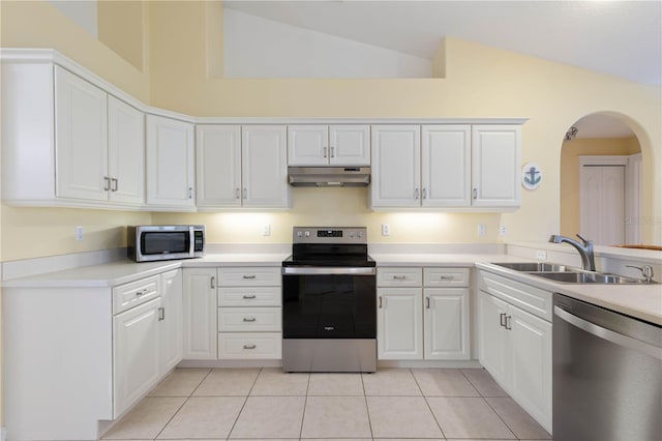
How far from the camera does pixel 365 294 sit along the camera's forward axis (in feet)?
8.87

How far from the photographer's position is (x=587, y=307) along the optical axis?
4.79 feet

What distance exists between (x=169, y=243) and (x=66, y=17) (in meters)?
1.76

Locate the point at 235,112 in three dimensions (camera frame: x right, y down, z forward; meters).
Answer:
(-0.96, -1.09, 3.29)

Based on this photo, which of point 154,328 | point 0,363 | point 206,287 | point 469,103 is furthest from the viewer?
point 469,103

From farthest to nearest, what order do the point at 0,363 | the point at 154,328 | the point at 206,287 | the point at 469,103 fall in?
1. the point at 469,103
2. the point at 206,287
3. the point at 154,328
4. the point at 0,363

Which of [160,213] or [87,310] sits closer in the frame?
[87,310]

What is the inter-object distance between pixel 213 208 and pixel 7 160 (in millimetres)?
1409

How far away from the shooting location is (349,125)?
2.99 m

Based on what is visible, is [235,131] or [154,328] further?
[235,131]

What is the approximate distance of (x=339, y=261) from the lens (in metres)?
2.80

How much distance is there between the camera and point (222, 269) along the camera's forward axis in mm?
2756

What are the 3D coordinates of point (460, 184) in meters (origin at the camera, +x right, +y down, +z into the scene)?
(1.18, -0.32, 2.98)

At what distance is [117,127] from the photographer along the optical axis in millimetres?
2363

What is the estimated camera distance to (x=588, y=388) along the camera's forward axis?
4.69 feet

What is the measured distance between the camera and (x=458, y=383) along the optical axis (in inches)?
99.8

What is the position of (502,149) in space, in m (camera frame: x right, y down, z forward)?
(1.55, -0.64, 2.97)

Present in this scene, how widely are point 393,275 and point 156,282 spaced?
6.02 feet

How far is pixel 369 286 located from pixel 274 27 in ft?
9.65

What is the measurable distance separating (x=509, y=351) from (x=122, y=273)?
2.56 m

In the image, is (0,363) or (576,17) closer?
(0,363)

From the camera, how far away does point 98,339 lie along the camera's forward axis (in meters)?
1.88

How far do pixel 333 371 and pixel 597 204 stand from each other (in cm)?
529
